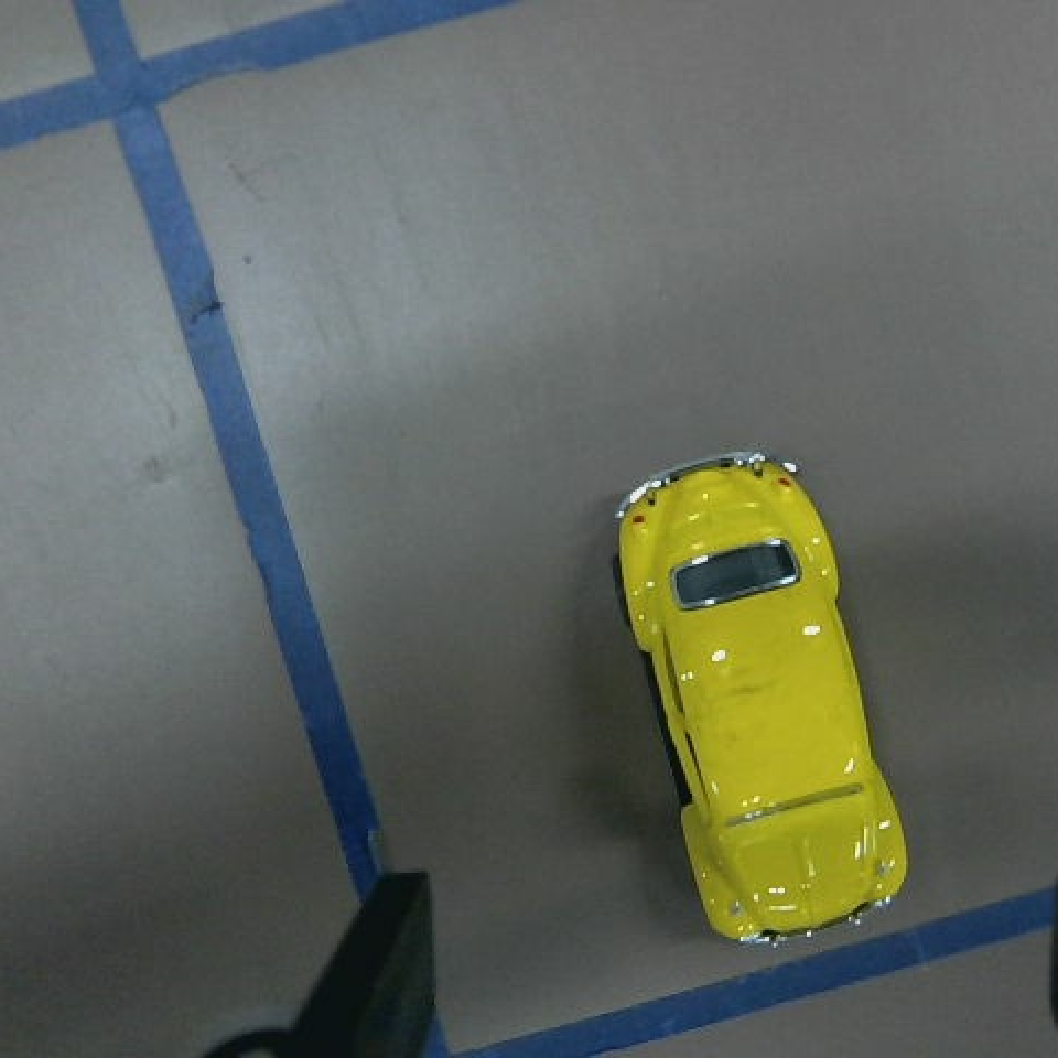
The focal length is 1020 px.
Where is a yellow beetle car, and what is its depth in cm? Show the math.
Position in the image: (724, 567)
Edges: (696, 464), (821, 925)
Size in pixels = sqrt((821 - 696)**2 + (925 - 464)**2) = 478 px
Real size ~ 10.2 cm
Distance = focal length * real size / size in pixels = 1020 * 10.2 / 478 = 21.8 cm
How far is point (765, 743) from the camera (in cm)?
20.7
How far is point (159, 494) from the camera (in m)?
0.225
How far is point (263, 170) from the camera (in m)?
0.218
